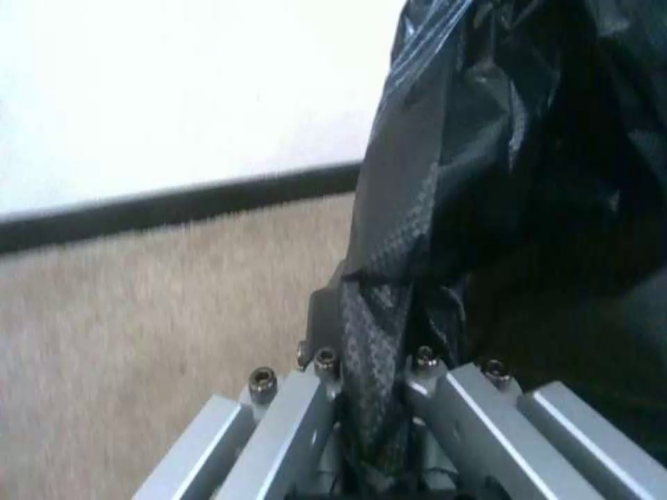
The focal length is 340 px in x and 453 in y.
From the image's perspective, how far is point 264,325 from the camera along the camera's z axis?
52.3cm

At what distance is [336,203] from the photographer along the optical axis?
0.662m

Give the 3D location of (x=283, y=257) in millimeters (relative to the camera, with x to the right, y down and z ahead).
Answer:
(-86, 7, 589)

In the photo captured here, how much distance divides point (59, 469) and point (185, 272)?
0.791 ft

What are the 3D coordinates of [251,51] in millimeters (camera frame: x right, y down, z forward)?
(-110, -204, 456)

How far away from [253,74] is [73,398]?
0.404 metres

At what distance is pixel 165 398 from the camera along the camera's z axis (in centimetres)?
45.0

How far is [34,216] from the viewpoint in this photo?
49.5 centimetres

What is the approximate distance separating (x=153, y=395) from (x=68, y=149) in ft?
0.907

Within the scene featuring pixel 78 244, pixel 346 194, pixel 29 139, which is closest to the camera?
pixel 29 139

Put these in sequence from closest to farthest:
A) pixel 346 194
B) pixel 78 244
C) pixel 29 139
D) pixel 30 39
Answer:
pixel 30 39 → pixel 29 139 → pixel 78 244 → pixel 346 194

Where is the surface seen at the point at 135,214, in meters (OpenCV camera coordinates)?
(-0.323, -0.045, 0.552)

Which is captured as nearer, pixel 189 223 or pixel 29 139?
pixel 29 139

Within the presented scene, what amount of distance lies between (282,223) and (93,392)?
0.340m

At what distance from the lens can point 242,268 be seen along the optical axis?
56.6cm

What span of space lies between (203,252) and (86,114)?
21.7cm

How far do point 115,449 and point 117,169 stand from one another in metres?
0.292

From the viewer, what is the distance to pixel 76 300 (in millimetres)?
498

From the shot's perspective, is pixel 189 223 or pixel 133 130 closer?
pixel 133 130

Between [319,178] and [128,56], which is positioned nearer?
[128,56]

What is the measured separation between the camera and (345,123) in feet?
1.905

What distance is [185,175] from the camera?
21.38 inches

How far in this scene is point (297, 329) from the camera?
52.5 cm
